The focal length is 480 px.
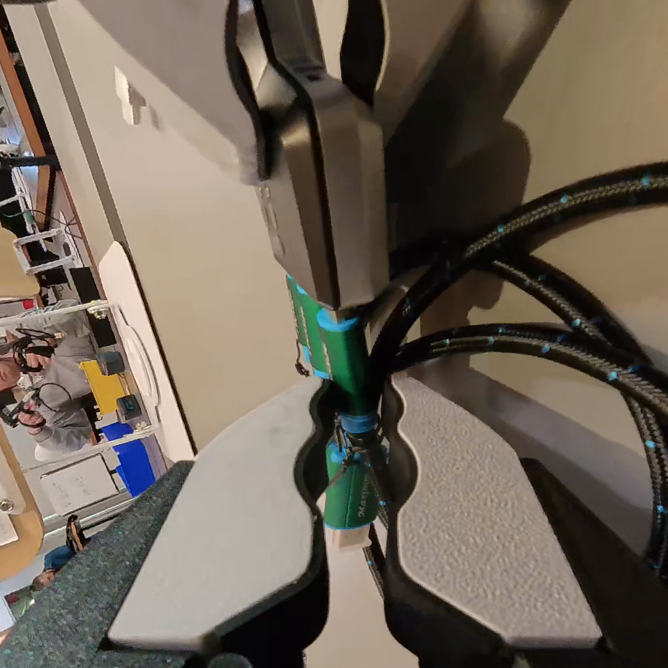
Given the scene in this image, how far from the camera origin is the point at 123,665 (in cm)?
5.5

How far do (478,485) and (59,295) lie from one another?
2.812 meters

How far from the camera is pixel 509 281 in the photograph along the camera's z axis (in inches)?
4.39

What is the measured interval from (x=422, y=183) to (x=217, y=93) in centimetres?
6.2

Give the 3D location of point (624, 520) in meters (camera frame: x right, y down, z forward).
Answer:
(0.069, 0.044, 0.102)

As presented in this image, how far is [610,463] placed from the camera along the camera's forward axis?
0.103 m

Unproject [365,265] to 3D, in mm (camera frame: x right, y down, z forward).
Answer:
(7, -13, 105)

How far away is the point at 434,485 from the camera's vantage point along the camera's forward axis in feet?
0.274

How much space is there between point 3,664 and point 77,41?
16.58 inches

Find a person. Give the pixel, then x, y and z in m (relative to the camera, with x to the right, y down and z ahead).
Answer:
(53,382), at (-1.125, 0.222, 1.994)

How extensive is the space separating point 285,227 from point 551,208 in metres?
0.055

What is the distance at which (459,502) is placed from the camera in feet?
0.259

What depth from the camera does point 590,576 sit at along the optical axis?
64 millimetres

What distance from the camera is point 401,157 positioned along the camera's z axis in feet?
0.457

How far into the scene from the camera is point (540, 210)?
101mm
